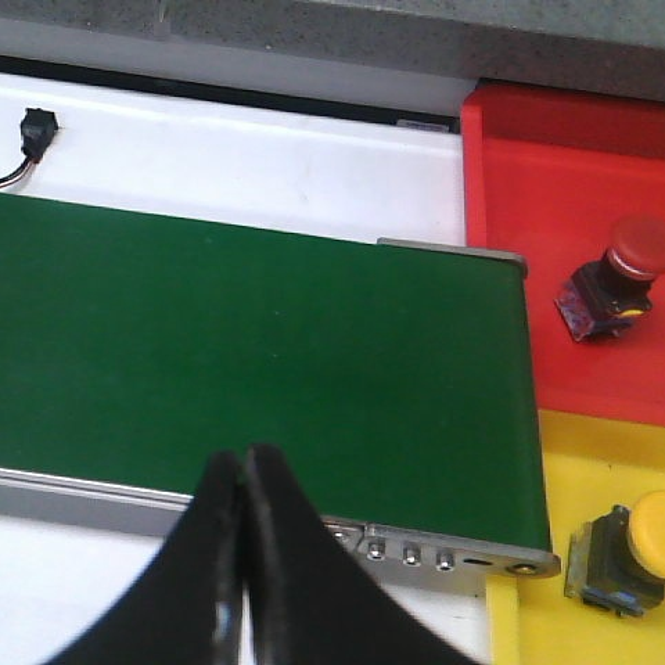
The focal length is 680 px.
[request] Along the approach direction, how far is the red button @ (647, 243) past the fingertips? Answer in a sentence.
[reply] Counting only the direction the gripper points, the red button @ (647, 243) is ahead of the jaw tips by 23.8 centimetres.
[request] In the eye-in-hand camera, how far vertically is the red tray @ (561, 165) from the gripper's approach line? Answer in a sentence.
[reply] In the end effector frame, the vertical misalignment between the approach axis and the red tray @ (561, 165) is 0.2 centimetres up.
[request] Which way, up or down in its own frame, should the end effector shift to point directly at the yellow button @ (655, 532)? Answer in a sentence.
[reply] In the gripper's own frame, pointing straight at the yellow button @ (655, 532) requires the gripper to move down.
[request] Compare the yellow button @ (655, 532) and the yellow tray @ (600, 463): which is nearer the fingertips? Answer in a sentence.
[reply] Of the yellow button @ (655, 532) and the yellow tray @ (600, 463), the one with less distance to the fingertips is the yellow button.
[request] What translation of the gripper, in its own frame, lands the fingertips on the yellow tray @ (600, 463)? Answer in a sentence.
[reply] Using the gripper's own axes, the move from the fingertips to the yellow tray @ (600, 463) is 18.7 centimetres right, 12.6 centimetres down and 20.8 centimetres forward.
